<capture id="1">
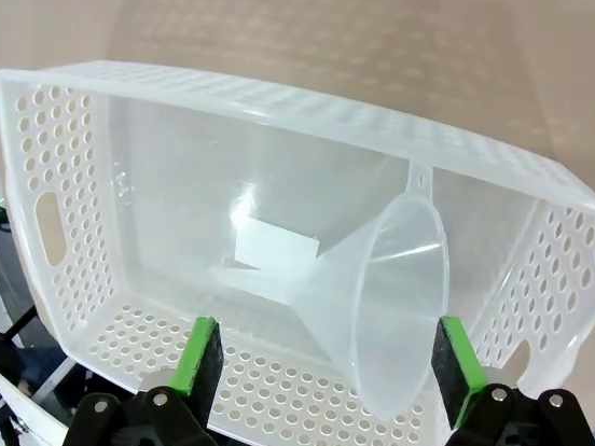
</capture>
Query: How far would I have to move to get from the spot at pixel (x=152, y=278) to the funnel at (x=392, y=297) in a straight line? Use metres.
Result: approx. 0.184 m
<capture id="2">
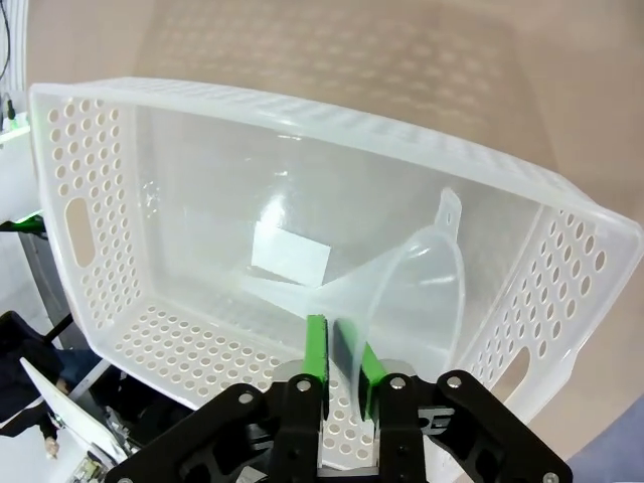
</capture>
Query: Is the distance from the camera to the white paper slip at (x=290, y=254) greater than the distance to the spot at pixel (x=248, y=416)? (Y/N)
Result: Y
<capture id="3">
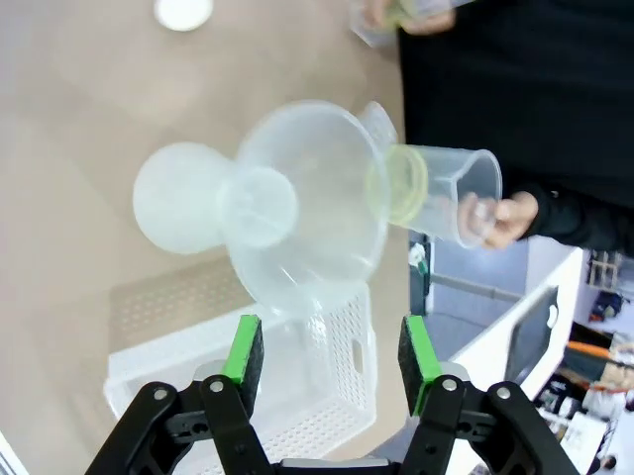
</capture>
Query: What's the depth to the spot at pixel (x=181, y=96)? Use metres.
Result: approx. 0.309 m
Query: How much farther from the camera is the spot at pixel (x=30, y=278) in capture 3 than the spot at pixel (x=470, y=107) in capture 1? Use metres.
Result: 0.085 m
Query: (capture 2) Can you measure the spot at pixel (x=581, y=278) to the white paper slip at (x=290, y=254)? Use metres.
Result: approx. 0.168 m
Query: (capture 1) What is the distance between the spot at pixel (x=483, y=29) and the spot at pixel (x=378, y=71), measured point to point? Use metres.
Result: approx. 0.053 m
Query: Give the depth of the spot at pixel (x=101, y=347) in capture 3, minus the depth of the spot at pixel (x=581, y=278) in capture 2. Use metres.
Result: 0.178 m
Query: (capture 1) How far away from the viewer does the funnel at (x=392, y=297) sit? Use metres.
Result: approx. 0.223 m
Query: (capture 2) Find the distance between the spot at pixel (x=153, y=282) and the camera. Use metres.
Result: approx. 0.298 m
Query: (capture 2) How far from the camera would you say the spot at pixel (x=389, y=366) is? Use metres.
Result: approx. 0.116 m
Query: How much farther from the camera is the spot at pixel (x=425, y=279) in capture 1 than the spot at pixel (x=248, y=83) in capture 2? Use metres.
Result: 0.029 m
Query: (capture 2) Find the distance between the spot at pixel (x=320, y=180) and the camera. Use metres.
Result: approx. 0.200 m
